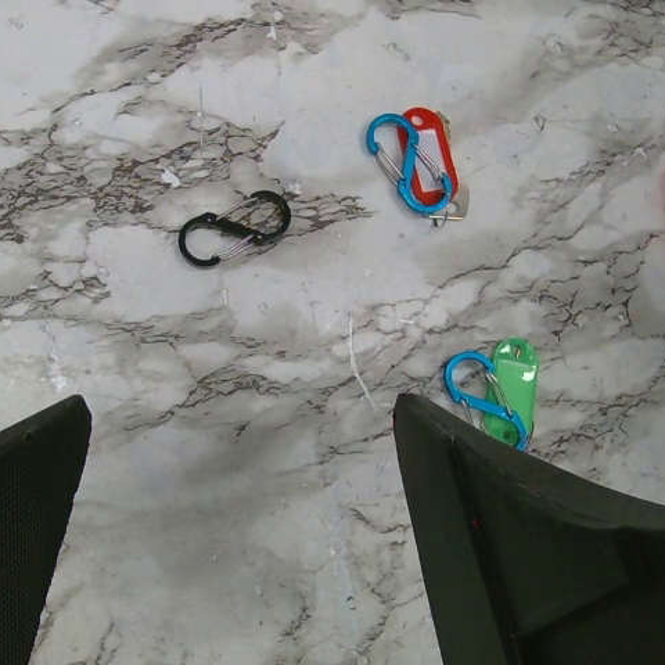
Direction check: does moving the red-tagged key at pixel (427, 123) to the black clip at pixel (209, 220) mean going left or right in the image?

left

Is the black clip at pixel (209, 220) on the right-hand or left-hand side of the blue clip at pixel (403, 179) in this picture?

left

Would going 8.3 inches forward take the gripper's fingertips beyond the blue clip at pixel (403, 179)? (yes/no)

yes

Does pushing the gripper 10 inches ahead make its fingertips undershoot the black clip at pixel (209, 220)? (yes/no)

no

